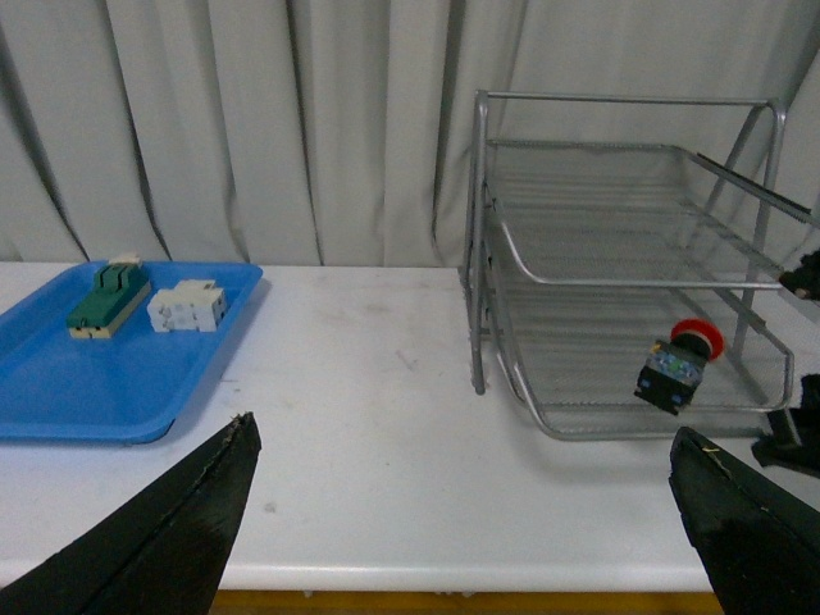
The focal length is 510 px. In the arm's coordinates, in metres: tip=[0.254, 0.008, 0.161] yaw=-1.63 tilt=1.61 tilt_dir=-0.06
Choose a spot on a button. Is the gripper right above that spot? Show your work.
Button: pixel (678, 365)
Going straight down, the gripper lands: below the picture
Error right in the picture: about 0.173 m
Error up in the picture: about 0.204 m
Picture right, in the arm's axes = (cos(yaw), sin(yaw)) = (cos(-1.63), sin(-1.63)) = (-0.059, -0.998)
Picture up, in the arm's axes = (-sin(yaw), cos(yaw)) = (0.998, -0.059)
Move = error right * picture right + error up * picture up = 0.173 * (-0.059, -0.998) + 0.204 * (0.998, -0.059) = (0.193, -0.185) m
Goal = tip + move = (0.254, 0.008) + (0.193, -0.185) = (0.447, -0.177) m
Distance to move = sqrt(0.193^2 + (-0.185)^2) = 0.267 m
Lined up (within 0.02 m)? 0.267 >= 0.02, so no
